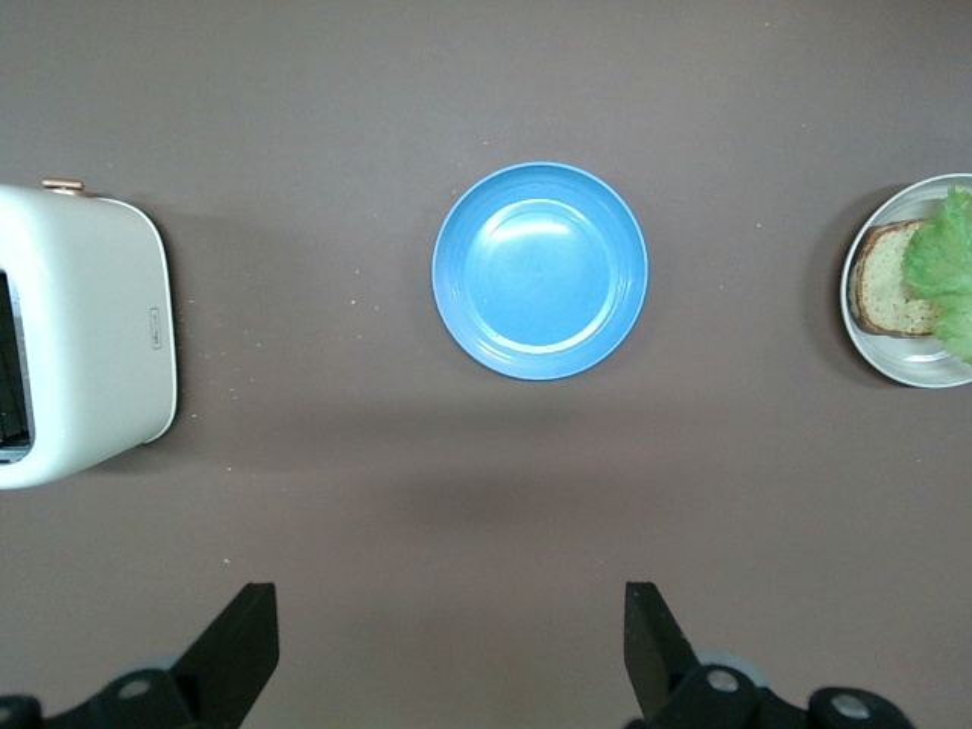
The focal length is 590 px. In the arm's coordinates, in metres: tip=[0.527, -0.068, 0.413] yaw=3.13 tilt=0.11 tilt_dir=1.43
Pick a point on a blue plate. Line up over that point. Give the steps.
Blue plate: pixel (541, 257)
Going straight down, the gripper lands at: (485, 353)
Offset right in the picture ≈ 0.055 m
Offset up in the picture ≈ 0.091 m
Picture right, in the arm's axes = (cos(yaw), sin(yaw)) = (cos(3.13), sin(3.13)) = (-1.000, 0.012)
Picture up, in the arm's axes = (-sin(yaw), cos(yaw)) = (-0.012, -1.000)
Move = offset right × picture right + offset up × picture up = 0.055 × (-1.000, 0.012) + 0.091 × (-0.012, -1.000) = (-0.056, -0.090) m
New position = tip + move = (0.527, -0.068) + (-0.056, -0.090) = (0.471, -0.158) m
Length of the move = √((-0.056)² + (-0.090)²) = 0.106 m
Already lined up (within 0.02 m)? 0.106 ≥ 0.02, so no
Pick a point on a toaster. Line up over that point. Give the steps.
Toaster: pixel (85, 302)
Going straight down, the gripper lands at: (485, 353)
Offset right in the picture ≈ -0.299 m
Offset up in the picture ≈ 0.064 m
Picture right, in the arm's axes = (cos(yaw), sin(yaw)) = (cos(3.13), sin(3.13)) = (-1.000, 0.012)
Picture up, in the arm's axes = (-sin(yaw), cos(yaw)) = (-0.012, -1.000)
Move = offset right × picture right + offset up × picture up = -0.299 × (-1.000, 0.012) + 0.064 × (-0.012, -1.000) = (0.298, -0.068) m
New position = tip + move = (0.527, -0.068) + (0.298, -0.068) = (0.825, -0.136) m
Length of the move = √(0.298² + (-0.068)²) = 0.306 m
Already lined up (within 0.02 m)? 0.306 ≥ 0.02, so no
